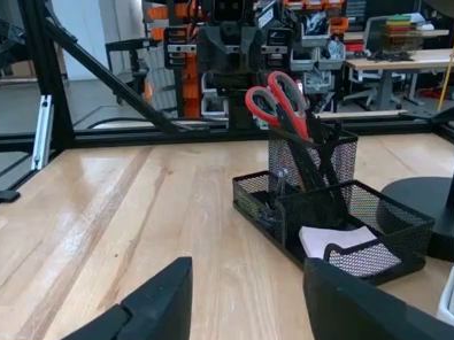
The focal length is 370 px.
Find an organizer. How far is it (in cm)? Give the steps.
Pixel: (344, 207)
Edges: (233, 200), (427, 246)
Size in the image = √((427 − 233)² + (246 − 200)²) = 199 px
True size ≈ 22.0 cm
Depth = focal length × true size / size in the image = 370 × 22.0 / 199 = 40.9 cm
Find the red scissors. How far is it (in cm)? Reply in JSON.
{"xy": [281, 98], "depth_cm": 44.0}
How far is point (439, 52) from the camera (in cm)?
231.8
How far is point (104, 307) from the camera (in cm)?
32.7
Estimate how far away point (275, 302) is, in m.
0.32
